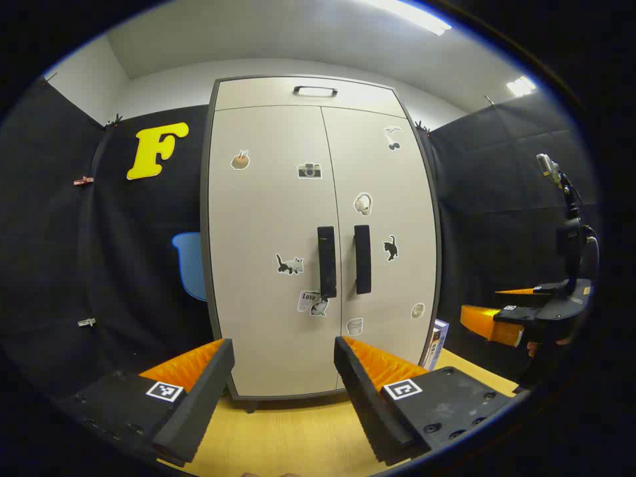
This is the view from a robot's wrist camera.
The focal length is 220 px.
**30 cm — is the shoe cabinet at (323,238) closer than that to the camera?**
No

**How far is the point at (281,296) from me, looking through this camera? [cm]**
Roughly 39.7 cm

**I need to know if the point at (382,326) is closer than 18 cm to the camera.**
No

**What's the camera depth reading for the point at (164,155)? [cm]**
Roughly 66.9 cm

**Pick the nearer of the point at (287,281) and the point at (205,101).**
The point at (287,281)

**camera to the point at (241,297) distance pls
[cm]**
Roughly 38.0 cm

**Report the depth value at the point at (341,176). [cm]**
Roughly 43.0 cm

